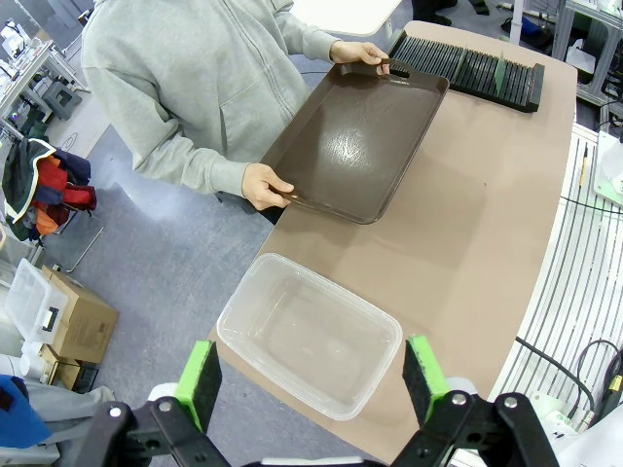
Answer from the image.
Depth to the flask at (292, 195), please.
Can't see any flask
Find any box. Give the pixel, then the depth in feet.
(310, 334), 2.4 ft
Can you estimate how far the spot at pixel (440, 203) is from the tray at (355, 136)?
0.8 ft
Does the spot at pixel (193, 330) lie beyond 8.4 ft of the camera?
No
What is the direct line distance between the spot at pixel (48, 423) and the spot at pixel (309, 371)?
5.2 ft
